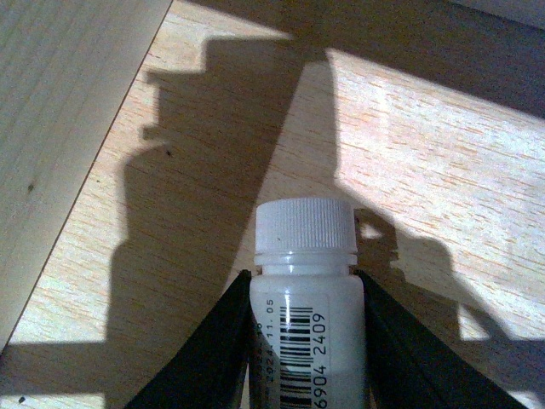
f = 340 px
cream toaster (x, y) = not found
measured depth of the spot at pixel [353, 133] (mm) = 122
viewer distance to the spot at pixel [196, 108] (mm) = 125
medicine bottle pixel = [306, 332]
